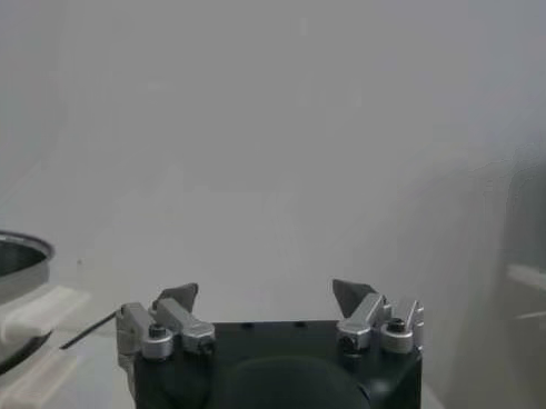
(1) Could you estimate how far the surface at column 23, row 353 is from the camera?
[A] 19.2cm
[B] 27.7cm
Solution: [B]
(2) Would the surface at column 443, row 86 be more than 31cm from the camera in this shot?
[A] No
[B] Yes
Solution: [B]
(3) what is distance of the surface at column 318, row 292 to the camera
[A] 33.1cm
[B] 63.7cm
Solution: [B]
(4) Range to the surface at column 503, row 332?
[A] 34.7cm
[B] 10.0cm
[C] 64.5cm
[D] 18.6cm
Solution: [C]
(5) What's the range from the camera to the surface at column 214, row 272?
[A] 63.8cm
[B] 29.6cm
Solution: [A]
